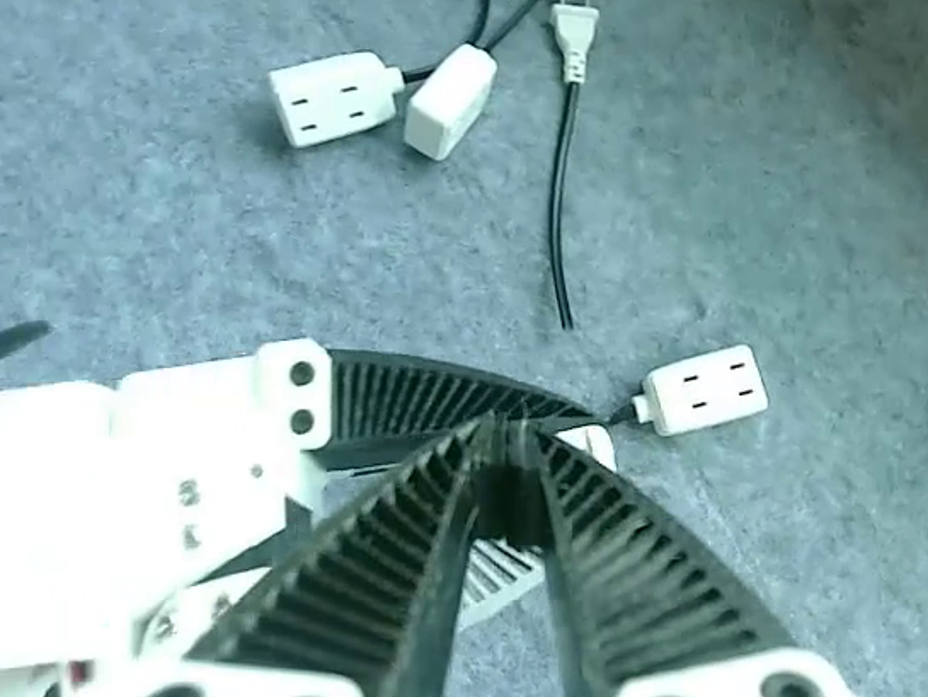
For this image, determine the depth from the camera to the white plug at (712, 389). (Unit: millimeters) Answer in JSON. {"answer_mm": 332}
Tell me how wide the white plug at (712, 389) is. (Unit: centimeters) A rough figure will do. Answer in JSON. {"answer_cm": 3}
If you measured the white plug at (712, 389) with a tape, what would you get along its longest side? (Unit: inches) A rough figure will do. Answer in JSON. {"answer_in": 2}
